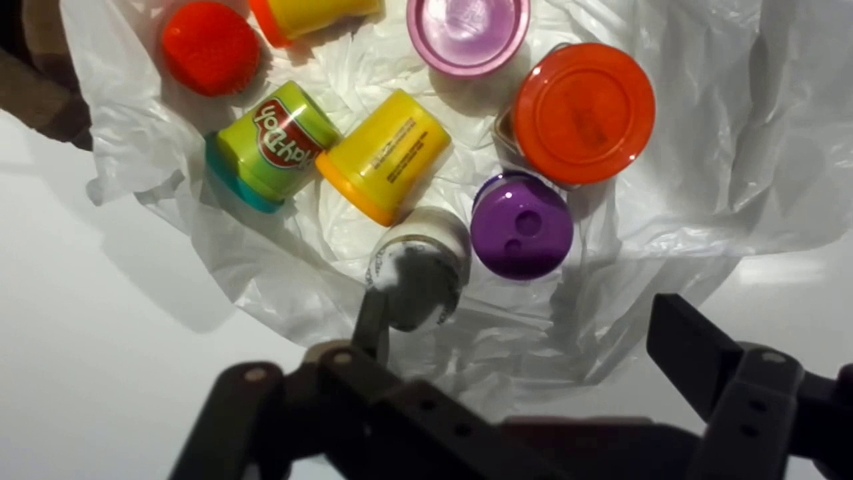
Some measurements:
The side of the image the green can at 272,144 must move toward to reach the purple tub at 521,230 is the right.
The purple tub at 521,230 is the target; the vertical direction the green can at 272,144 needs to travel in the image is down.
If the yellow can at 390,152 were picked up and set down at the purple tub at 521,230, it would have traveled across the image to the right.
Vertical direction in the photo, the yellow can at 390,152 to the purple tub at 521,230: down.
